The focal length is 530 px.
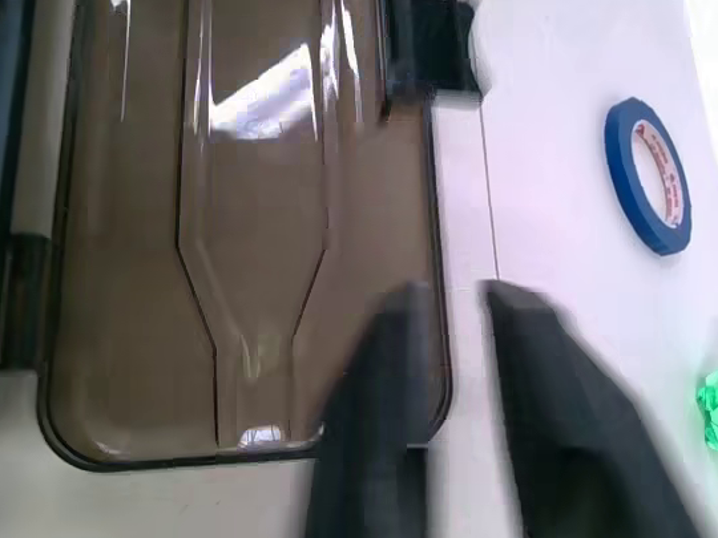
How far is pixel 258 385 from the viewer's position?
14.2 centimetres

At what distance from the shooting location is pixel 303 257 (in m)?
0.16

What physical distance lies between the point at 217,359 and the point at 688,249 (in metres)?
0.39

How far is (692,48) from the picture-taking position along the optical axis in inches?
21.03

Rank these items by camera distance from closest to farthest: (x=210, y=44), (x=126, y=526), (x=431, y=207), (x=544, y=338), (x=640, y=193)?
(x=544, y=338)
(x=126, y=526)
(x=210, y=44)
(x=431, y=207)
(x=640, y=193)

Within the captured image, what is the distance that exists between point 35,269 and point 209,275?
0.130 ft

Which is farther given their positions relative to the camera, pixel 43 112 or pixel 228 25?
pixel 228 25

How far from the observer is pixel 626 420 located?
6.4cm

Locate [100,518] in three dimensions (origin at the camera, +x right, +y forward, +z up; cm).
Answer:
(-6.0, 12.3, -5.8)

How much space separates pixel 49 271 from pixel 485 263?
6.68 inches

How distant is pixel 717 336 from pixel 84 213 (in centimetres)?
44.7

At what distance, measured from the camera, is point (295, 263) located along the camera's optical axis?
0.16 meters

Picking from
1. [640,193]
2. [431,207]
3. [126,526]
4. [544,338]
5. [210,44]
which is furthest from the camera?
[640,193]

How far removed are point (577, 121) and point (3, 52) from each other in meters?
0.31

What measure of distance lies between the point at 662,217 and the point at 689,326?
8.2cm

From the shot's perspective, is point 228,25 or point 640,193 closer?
point 228,25

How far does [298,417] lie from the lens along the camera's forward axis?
145mm

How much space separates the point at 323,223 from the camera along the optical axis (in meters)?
0.16

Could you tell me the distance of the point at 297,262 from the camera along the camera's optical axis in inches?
6.16

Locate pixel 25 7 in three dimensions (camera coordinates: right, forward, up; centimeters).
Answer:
(-8.3, 13.3, 6.5)

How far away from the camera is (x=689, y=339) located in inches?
14.37

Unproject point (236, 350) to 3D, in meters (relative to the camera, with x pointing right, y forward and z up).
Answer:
(-0.032, 0.140, -0.021)
